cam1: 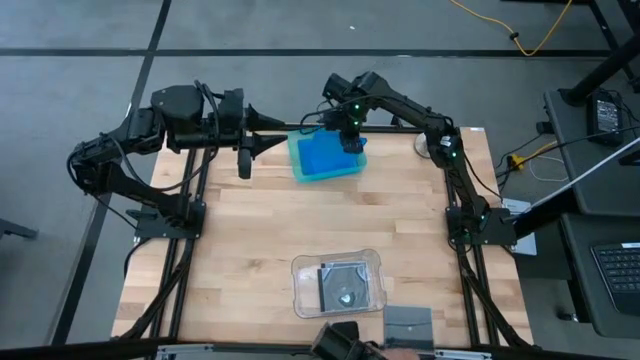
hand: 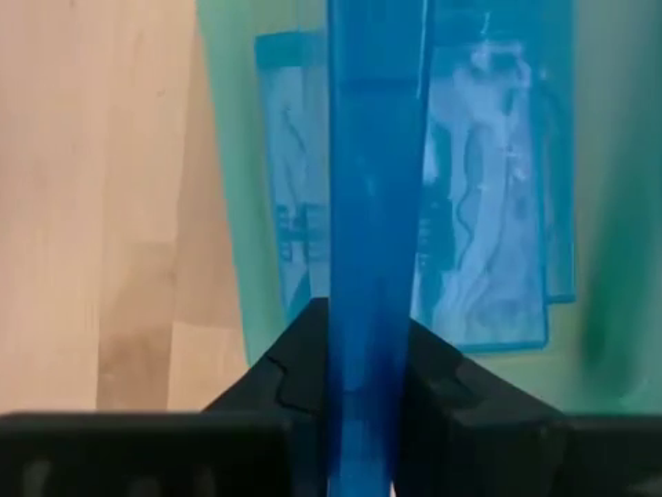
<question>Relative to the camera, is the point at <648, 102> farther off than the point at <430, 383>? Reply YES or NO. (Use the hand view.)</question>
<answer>YES.</answer>
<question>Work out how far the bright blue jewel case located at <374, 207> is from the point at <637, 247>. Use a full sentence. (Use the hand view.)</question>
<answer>The real-world distance between the bright blue jewel case located at <374, 207> and the point at <637, 247> is approximately 21.8 cm.</answer>
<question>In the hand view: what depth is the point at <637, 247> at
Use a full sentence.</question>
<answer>Relative to the camera, the point at <637, 247> sits at a depth of 22.7 cm.</answer>
